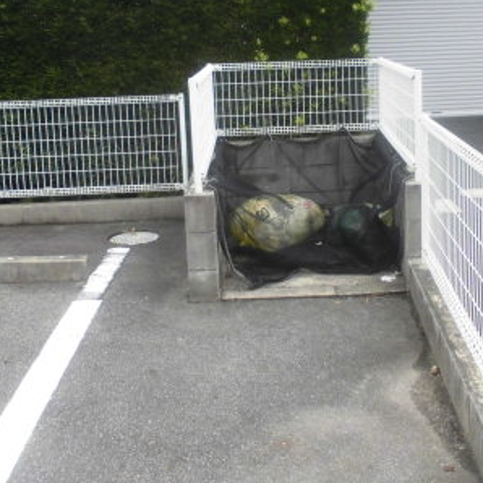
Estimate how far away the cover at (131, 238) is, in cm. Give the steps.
Opposite edges: (109, 241), (159, 235)
Real size ≈ 35.4 cm
Apparent size = √((159 − 109)² + (241 − 235)²) = 50 px
Focal length ≈ 780 px
Depth = focal length × real size / apparent size = 780 × 35.4 / 50 = 552.2 cm
